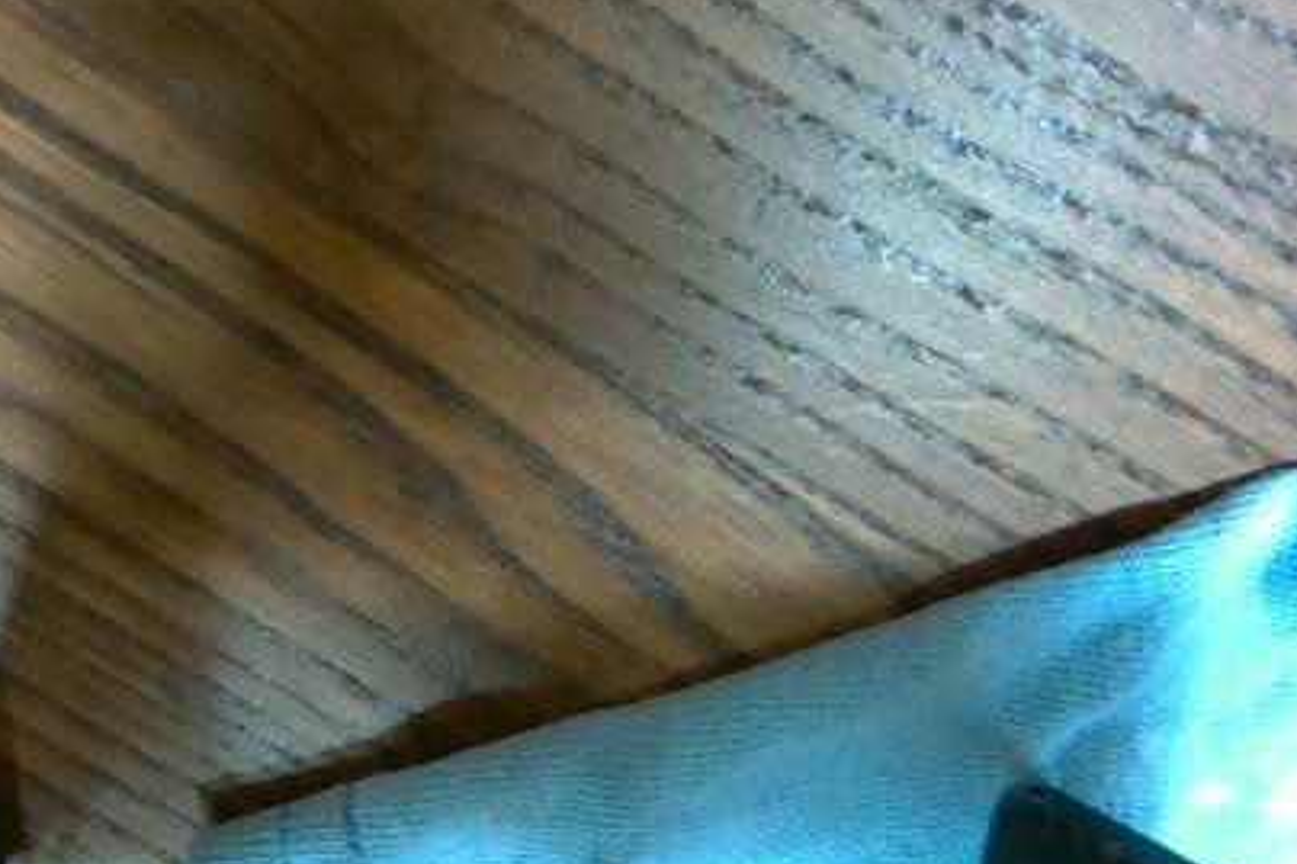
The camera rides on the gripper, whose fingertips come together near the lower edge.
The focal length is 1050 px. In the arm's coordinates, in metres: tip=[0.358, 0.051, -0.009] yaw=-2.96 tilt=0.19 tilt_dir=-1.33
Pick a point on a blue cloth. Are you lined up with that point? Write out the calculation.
Blue cloth: at (682, 862)
Where the gripper would land: (495, 831)
Error right in the image ≈ 0.016 m
Error up in the image ≈ -0.001 m
Image right, in the arm's axes = (cos(yaw), sin(yaw)) = (cos(-2.96), sin(-2.96)) = (-0.984, -0.181)
Image up, in the arm's axes = (-sin(yaw), cos(yaw)) = (0.181, -0.984)
Move = error right × image right + error up × image up = 0.016 × (-0.984, -0.181) + (-0.001) × (0.181, -0.984) = (-0.016, -0.002) m
Goal = tip + move = (0.358, 0.051) + (-0.016, -0.002) = (0.342, 0.049) m
Length of the move = √((-0.016)² + (-0.002)²) = 0.016 m
Lined up (within 0.02 m)? 0.016 < 0.02, so yes
